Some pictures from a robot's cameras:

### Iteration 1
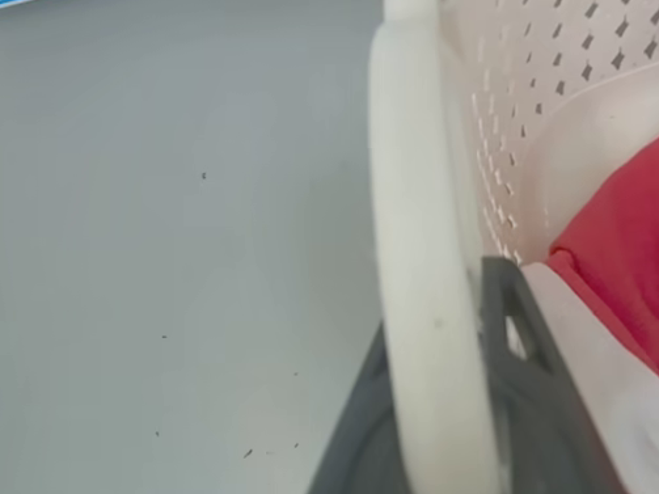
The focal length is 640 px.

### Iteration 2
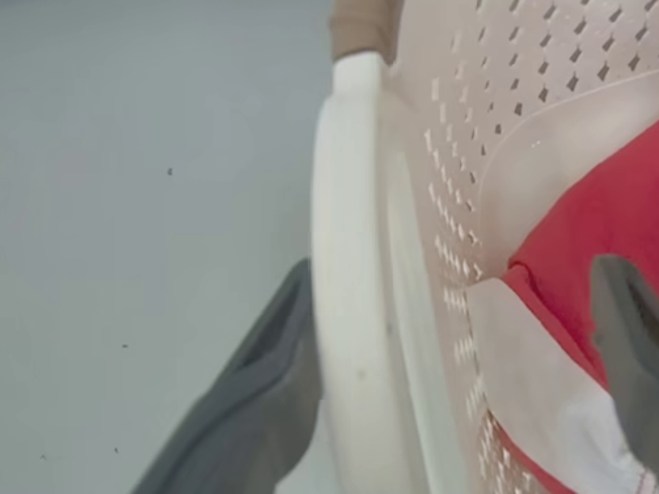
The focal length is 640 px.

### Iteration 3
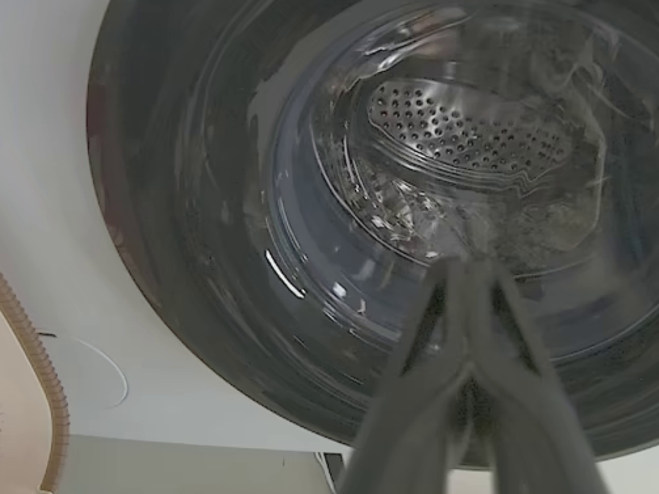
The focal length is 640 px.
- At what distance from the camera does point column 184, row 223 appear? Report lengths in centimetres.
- 49.5 cm.
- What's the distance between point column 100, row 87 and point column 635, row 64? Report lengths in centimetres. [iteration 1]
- 22.6 cm.
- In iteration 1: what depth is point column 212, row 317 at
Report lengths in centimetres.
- 28.7 cm.
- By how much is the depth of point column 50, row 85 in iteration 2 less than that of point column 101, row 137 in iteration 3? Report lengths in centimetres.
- 15.9 cm.
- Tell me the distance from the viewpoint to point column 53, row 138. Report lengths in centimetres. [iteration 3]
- 50.4 cm.
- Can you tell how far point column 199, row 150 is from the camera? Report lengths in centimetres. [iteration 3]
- 46.7 cm.
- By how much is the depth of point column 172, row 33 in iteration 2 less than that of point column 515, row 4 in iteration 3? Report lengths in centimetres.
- 8.4 cm.
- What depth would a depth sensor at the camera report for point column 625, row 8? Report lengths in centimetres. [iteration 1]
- 18.0 cm.
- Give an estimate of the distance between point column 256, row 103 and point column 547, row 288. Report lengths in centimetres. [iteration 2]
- 15.0 cm.
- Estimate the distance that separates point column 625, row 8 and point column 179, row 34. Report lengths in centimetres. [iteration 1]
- 19.1 cm.
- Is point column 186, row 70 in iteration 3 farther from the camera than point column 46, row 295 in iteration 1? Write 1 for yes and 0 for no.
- 1
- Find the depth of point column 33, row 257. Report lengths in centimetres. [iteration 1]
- 31.4 cm.
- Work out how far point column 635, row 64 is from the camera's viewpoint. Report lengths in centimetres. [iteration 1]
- 20.6 cm.
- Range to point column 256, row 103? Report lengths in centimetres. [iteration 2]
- 27.9 cm.
